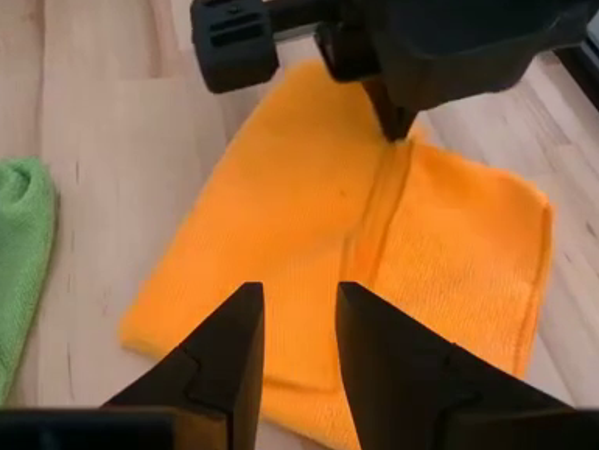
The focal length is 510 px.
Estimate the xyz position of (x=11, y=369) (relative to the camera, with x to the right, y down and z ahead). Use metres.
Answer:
(-0.131, 0.066, 0.220)

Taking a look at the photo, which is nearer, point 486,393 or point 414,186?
point 486,393

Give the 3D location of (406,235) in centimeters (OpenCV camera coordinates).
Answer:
(6.0, 0.6, 28.9)

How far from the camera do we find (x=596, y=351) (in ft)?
0.919

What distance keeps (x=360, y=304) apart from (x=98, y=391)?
180mm

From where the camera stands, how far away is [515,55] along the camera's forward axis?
0.168 metres

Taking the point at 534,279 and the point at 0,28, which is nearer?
the point at 534,279

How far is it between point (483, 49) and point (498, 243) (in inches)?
6.02

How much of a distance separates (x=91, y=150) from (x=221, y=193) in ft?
0.291

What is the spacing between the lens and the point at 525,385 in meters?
0.065

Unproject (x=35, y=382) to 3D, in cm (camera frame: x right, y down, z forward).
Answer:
(-12.2, 7.3, 22.4)

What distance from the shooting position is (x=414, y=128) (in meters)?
0.348

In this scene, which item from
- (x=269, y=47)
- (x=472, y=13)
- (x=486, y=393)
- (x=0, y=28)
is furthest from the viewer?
(x=0, y=28)

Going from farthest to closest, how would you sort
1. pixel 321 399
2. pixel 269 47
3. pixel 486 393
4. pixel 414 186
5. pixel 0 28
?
pixel 0 28 > pixel 414 186 > pixel 321 399 > pixel 269 47 > pixel 486 393

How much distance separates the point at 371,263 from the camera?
0.910 feet

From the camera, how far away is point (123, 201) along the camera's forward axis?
28.3 centimetres

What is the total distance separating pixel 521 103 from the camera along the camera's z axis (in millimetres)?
378

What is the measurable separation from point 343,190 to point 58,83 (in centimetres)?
20.3

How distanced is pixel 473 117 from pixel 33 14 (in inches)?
12.94

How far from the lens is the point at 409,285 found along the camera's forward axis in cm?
27.4

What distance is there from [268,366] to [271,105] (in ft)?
0.545

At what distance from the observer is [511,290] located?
0.277 meters

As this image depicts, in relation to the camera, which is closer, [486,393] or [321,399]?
[486,393]
